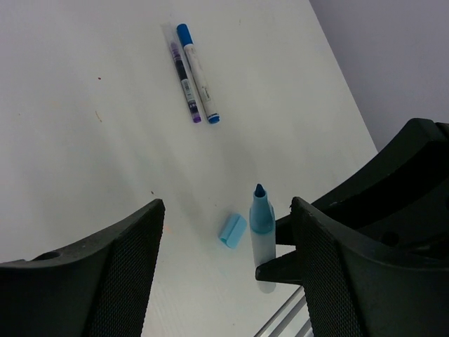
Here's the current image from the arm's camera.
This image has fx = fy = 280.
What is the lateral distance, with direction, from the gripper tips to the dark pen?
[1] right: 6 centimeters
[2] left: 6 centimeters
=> 2
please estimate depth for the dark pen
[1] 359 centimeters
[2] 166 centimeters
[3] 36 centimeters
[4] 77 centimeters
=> 3
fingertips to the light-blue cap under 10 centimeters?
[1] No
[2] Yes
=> 1
